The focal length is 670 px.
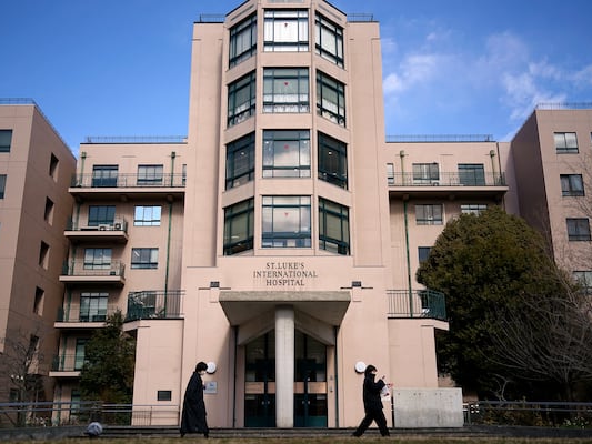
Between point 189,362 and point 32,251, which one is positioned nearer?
point 189,362

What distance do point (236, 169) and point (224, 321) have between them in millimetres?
6987

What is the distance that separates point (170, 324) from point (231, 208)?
5570 millimetres

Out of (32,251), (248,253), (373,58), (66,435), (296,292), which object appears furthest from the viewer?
(32,251)

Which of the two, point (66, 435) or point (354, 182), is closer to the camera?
point (66, 435)

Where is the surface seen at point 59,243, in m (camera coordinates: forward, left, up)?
(41.53, 14.67, -1.34)

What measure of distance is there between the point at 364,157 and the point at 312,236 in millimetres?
5630

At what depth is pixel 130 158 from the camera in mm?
43668

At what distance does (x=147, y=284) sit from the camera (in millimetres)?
41061

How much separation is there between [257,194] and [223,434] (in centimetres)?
1043

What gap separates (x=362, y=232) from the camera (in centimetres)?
2920

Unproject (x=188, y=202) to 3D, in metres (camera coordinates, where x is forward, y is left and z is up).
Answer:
(29.64, 4.76, 0.86)

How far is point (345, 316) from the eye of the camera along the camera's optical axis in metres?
25.6

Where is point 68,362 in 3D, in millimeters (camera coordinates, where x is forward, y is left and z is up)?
(39794, 13528, -8347)

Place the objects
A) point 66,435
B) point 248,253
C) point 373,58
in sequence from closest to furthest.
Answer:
point 66,435
point 248,253
point 373,58

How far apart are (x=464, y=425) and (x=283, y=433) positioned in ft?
20.6

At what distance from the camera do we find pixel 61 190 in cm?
4203

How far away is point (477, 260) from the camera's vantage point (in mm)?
34853

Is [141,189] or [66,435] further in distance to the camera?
[141,189]

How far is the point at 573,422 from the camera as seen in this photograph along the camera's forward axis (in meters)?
23.3

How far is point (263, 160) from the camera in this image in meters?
28.2

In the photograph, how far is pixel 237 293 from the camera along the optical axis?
2237 centimetres

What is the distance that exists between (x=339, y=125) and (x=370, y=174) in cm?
259
